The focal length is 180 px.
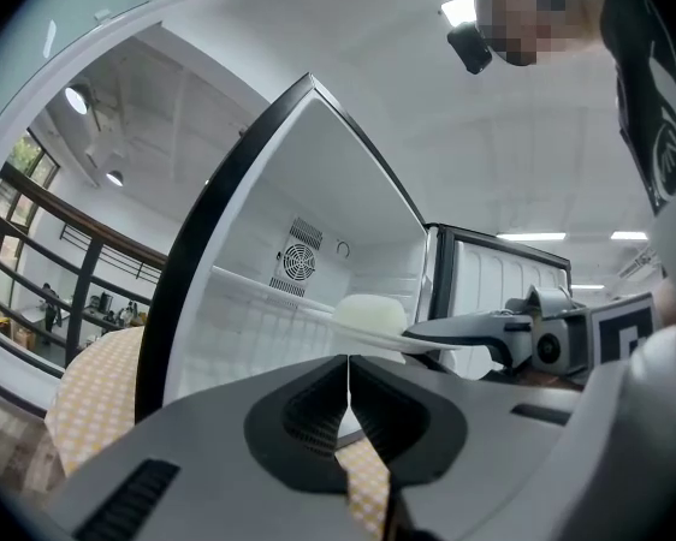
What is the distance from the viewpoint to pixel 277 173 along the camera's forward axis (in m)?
0.324

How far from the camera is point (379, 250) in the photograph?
1.583ft

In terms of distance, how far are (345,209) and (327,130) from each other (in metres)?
0.187

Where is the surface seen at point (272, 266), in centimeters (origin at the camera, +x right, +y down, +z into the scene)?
(-13.4, -0.9, 36.1)

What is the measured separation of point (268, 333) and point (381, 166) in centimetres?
38.4

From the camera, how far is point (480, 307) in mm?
323

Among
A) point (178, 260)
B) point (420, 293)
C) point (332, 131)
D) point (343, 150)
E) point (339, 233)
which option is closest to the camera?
point (178, 260)

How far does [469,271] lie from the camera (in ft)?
1.146

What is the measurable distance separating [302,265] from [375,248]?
20.9 centimetres

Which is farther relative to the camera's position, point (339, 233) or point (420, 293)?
point (339, 233)

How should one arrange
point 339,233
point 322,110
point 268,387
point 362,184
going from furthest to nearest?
point 339,233, point 362,184, point 322,110, point 268,387

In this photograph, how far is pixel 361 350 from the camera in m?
0.410

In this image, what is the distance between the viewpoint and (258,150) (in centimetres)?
13.5

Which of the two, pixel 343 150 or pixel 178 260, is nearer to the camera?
pixel 178 260

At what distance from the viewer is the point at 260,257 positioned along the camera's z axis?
343mm

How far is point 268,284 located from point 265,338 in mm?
114

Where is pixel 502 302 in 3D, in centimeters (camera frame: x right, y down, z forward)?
(36.0, 7.1, 31.5)

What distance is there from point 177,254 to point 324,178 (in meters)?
0.282

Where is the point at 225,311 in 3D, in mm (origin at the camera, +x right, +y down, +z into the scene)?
(-206, 76, 300)

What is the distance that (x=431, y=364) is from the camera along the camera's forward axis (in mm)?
146

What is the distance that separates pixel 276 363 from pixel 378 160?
445 millimetres

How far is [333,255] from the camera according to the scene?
18.97 inches

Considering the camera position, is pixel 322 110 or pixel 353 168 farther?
pixel 353 168
